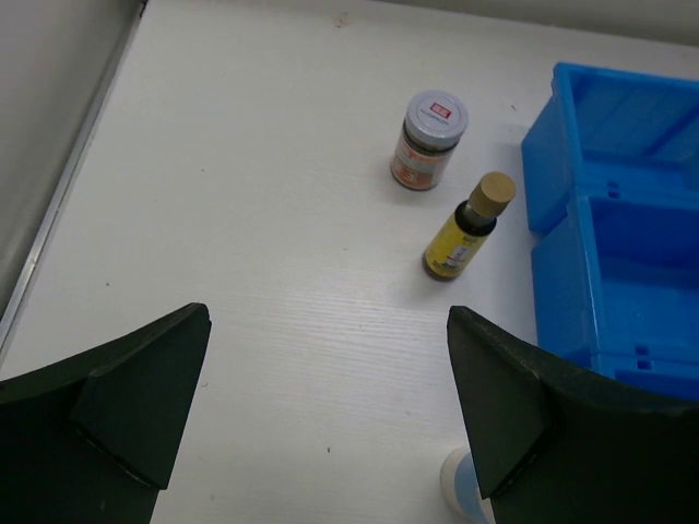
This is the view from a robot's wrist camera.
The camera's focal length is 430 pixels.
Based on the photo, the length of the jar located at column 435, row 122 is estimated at 106 millimetres.
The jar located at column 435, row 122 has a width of 55 millimetres.
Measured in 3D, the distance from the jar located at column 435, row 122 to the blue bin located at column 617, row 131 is 254 millimetres.
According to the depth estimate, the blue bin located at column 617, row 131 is 504 millimetres from the camera.
